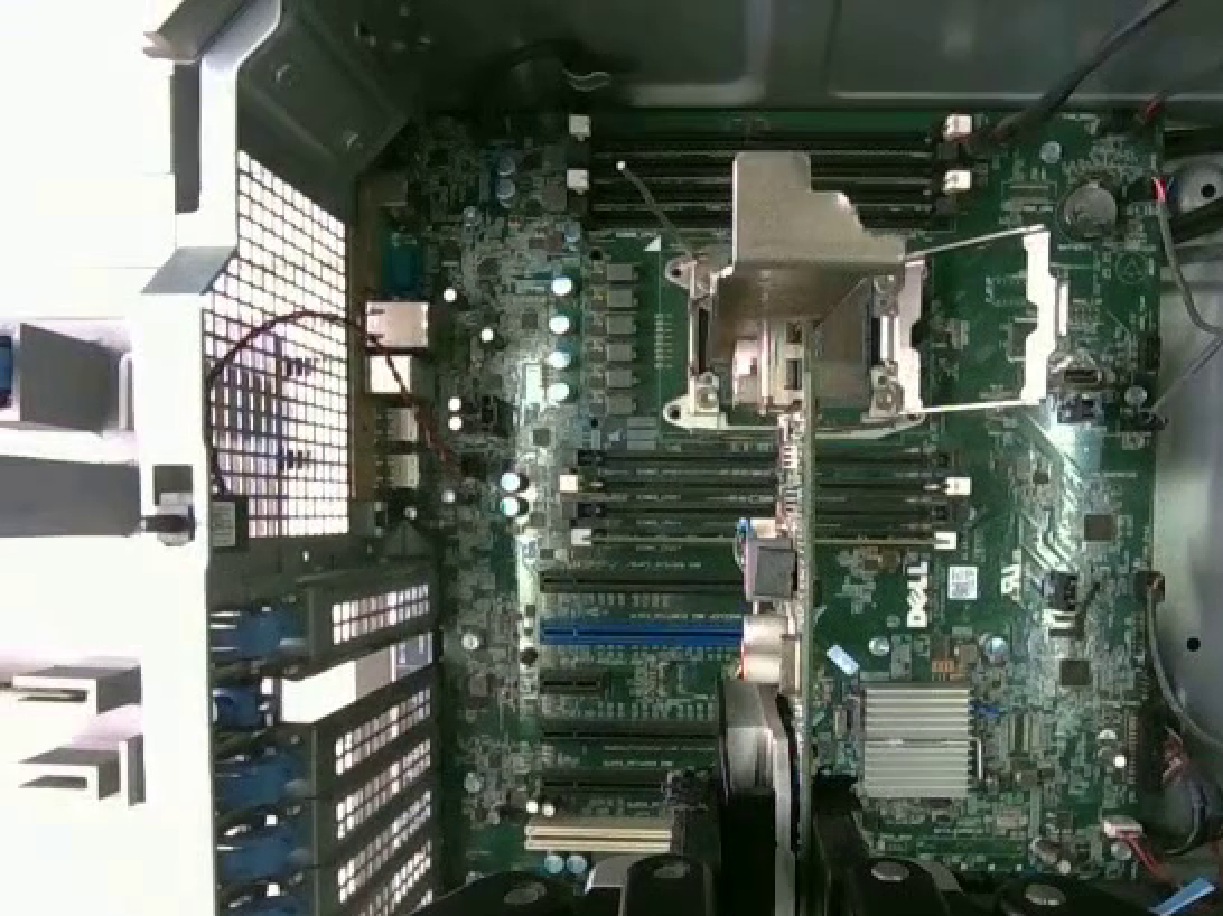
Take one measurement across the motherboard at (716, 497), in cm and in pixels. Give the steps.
True size ~ 29.4 cm
Opposite edges: (411, 497), (1152, 497)
Size in pixels = 1152 - 411 = 741 px
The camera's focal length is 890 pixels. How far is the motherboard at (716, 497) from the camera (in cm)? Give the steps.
Distance from the camera = focal length * true size / size in pixels = 890 * 29.4 / 741 = 35.3 cm
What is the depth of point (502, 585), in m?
0.356
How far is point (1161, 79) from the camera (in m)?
0.317
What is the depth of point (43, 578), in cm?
37.7
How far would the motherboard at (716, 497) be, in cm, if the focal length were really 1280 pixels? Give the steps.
Distance from the camera = focal length * true size / size in pixels = 1280 * 29.4 / 741 = 50.8 cm
